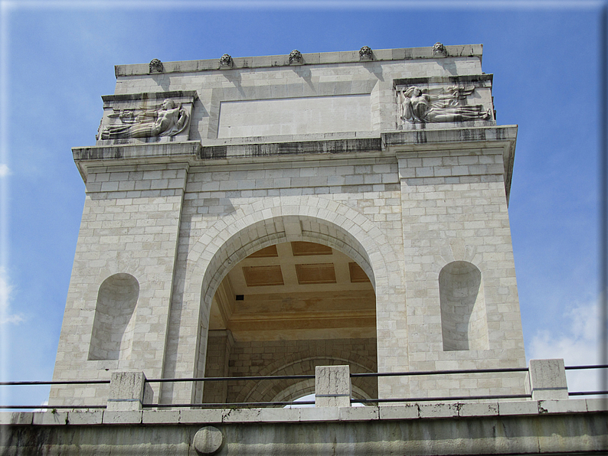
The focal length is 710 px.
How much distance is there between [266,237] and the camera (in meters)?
19.6

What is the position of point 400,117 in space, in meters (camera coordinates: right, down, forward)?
(2.70, -3.08, 19.88)

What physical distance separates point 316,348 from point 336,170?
26.7 feet

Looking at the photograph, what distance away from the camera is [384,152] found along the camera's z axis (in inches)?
758

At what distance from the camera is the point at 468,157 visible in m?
19.0

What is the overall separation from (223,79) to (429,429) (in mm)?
12668

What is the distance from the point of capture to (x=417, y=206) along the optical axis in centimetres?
1838

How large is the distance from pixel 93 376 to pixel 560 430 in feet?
34.2

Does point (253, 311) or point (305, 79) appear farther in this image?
point (253, 311)

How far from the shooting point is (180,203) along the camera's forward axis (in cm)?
1909

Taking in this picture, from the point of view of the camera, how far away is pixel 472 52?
21062 millimetres

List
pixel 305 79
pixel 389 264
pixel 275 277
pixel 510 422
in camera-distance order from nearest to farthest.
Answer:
pixel 510 422, pixel 389 264, pixel 305 79, pixel 275 277

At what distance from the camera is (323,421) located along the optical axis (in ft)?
43.3

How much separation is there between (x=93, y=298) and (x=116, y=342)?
125cm

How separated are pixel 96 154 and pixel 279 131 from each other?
5155mm

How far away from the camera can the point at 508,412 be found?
12844 millimetres

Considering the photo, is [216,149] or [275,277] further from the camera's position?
[275,277]

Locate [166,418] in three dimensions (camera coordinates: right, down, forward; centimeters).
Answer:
(-259, 360, 1346)

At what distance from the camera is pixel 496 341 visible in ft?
53.6

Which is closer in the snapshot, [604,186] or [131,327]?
[604,186]

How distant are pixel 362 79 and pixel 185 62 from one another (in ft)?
17.9

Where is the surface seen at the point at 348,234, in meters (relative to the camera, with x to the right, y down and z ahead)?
(1.16, 0.17, 18.47)

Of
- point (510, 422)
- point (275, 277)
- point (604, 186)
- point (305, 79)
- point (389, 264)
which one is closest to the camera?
point (604, 186)
